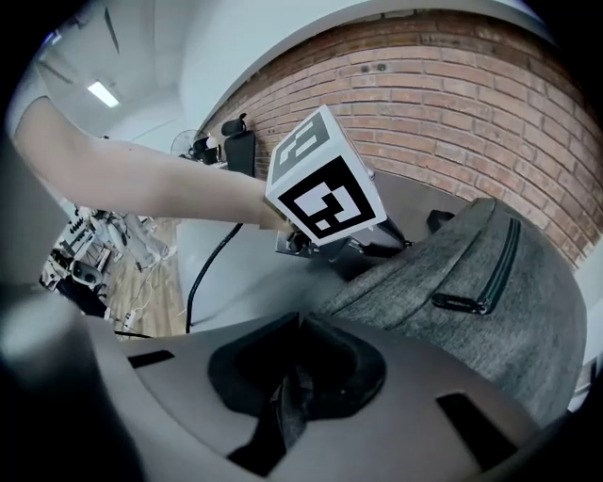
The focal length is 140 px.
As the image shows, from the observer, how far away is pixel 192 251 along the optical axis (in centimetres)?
32.0

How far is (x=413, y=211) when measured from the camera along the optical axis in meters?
0.321

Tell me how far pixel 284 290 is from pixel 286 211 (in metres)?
0.153

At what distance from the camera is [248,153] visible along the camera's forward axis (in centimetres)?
103.0

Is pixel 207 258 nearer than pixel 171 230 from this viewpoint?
Yes

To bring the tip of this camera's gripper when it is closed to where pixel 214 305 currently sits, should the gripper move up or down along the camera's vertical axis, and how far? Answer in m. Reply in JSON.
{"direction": "down", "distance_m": 0.055}

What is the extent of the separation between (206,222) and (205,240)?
10.9 centimetres

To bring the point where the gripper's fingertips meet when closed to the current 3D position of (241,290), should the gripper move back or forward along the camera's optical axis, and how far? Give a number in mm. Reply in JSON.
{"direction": "forward", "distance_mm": 117}

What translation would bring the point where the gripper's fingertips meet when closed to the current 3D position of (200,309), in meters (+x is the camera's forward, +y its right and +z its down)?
(0.097, -0.170, 0.065)

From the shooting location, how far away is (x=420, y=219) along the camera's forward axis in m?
0.293

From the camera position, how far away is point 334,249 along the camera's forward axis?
0.492 feet

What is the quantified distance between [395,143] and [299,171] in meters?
0.631

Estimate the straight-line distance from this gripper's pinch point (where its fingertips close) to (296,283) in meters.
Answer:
0.114

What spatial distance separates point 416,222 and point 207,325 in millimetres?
473

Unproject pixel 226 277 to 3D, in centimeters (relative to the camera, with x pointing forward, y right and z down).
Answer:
(24.8, -14.3, 6.8)

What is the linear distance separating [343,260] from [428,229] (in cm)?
23.2

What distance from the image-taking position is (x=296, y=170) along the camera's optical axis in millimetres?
75

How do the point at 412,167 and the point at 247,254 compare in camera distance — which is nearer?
the point at 247,254

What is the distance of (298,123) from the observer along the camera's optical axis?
716mm

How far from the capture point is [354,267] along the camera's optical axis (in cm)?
22.1

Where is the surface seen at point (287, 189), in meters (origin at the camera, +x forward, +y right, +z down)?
(0.085, -0.009, -0.032)

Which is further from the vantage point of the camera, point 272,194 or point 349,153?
point 272,194

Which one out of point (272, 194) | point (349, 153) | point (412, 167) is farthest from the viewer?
point (412, 167)

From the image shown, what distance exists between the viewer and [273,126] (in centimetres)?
86.1

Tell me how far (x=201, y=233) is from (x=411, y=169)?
789 millimetres

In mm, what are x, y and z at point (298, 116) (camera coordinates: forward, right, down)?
(680, -22, -740)

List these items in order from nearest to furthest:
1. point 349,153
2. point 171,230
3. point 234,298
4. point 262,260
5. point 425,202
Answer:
point 349,153 → point 234,298 → point 262,260 → point 425,202 → point 171,230
